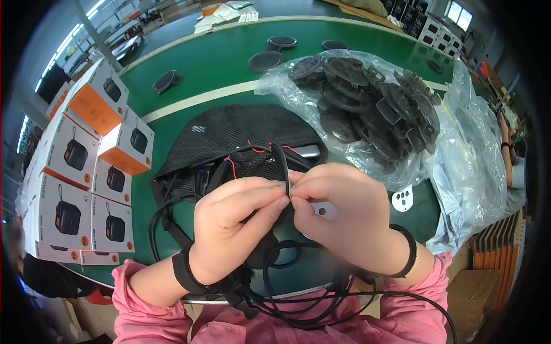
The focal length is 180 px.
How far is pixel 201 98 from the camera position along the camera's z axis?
14.09 inches

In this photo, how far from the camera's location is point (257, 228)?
144mm

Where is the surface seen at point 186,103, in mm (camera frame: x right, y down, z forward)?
(-194, -169, 357)

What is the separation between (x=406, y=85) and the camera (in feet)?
0.77

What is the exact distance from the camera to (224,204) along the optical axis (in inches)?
5.18

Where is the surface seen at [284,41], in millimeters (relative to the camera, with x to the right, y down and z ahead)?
(47, -398, 411)

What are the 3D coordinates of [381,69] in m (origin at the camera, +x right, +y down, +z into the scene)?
(0.259, -0.243, 0.288)

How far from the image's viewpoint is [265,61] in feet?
1.26

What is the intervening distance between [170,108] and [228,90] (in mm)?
150

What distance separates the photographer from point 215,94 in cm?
35.9

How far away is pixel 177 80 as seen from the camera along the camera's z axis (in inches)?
15.61

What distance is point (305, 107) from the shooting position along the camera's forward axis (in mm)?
320

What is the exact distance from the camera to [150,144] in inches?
12.49
